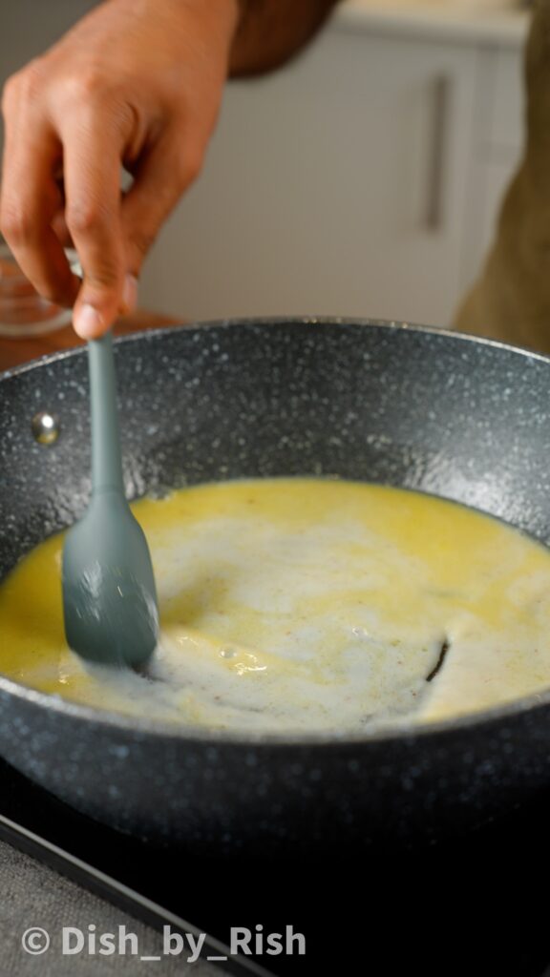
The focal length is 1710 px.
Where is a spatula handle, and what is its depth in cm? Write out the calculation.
Pixel: (104, 418)
Edges: (102, 336), (108, 490)
Size in pixels = sqrt((108 - 102)^2 + (490 - 336)^2) = 154 px
Real size ≈ 6.8 cm
Depth = focal length * real size / size in pixels = 1710 * 6.8 / 154 = 75.5 cm
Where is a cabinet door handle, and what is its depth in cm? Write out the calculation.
Pixel: (436, 153)
Edges: (433, 229), (442, 74)
Size in pixels = sqrt((442 - 433)^2 + (229 - 74)^2) = 155 px
Real size ≈ 15.6 cm
Depth = focal length * real size / size in pixels = 1710 * 15.6 / 155 = 172.1 cm
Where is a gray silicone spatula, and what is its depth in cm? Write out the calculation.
Pixel: (107, 547)
Edges: (101, 339), (113, 664)
Size in pixels = sqrt((113 - 101)^2 + (664 - 339)^2) = 325 px
Real size ≈ 14.2 cm
Depth = focal length * real size / size in pixels = 1710 * 14.2 / 325 = 74.7 cm
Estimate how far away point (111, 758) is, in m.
0.573
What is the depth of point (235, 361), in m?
0.891
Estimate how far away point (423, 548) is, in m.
0.850
